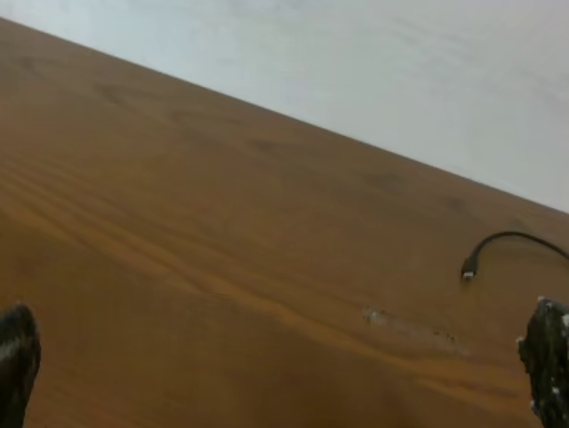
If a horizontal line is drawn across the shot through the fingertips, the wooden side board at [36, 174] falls above it.
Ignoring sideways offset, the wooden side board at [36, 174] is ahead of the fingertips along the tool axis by 29.6 centimetres.
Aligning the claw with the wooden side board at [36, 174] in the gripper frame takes 20.5 centimetres to the left and 9.4 centimetres down.
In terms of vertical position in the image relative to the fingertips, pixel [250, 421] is further down.
